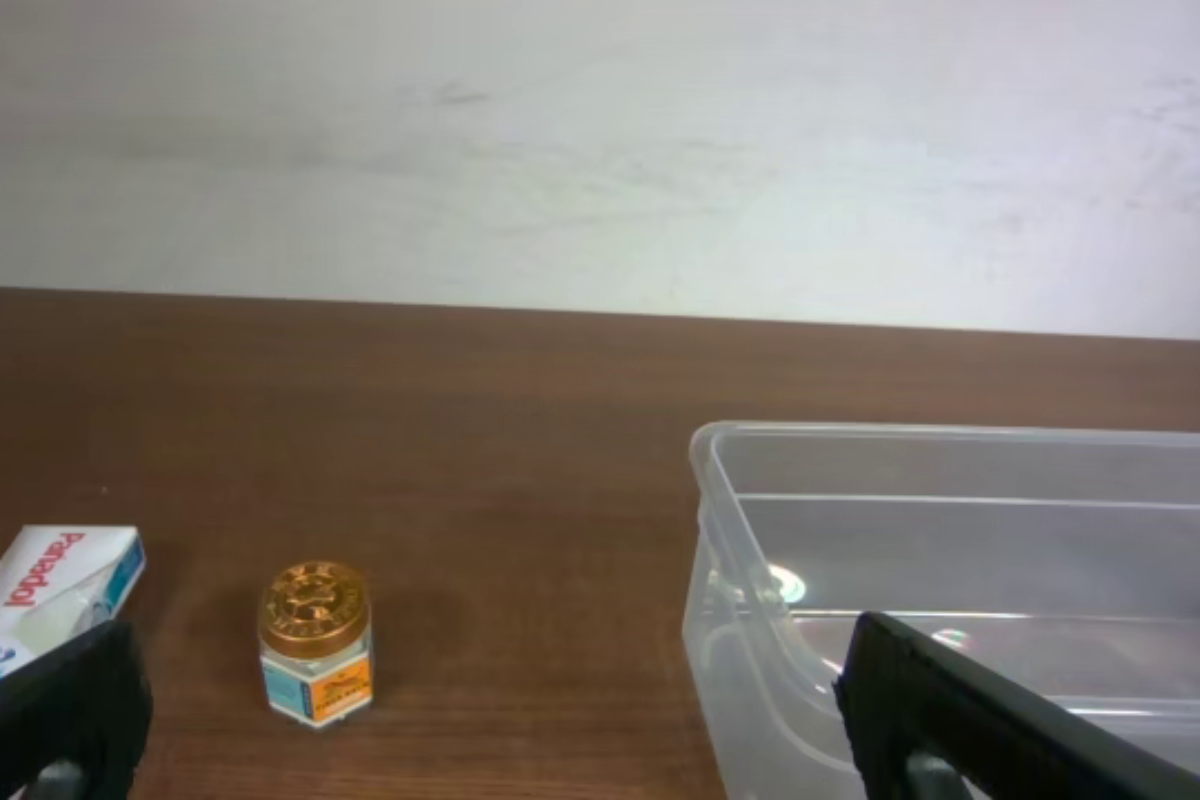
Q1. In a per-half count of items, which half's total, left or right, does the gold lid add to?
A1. left

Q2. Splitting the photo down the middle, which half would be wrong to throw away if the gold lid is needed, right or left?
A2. left

